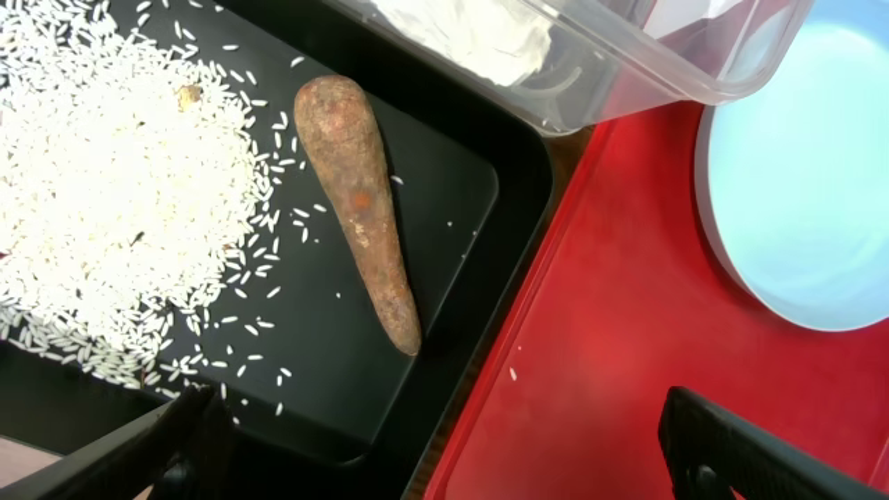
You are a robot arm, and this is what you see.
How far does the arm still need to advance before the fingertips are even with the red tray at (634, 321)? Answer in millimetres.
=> 133mm forward.
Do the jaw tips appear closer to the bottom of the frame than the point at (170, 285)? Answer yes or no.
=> Yes.
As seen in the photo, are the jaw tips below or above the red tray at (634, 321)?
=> The jaw tips appear below the red tray at (634, 321) in the photo.
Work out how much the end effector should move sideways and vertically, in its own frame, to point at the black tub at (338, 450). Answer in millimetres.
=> The gripper should go 50mm to the left and 107mm down.
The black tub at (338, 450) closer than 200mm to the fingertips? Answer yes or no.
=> Yes
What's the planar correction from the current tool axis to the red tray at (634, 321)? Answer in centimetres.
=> In the gripper's own frame, pointing the fingers straight at the red tray at (634, 321) calls for a shift of 10.4cm to the right and 7.0cm down.
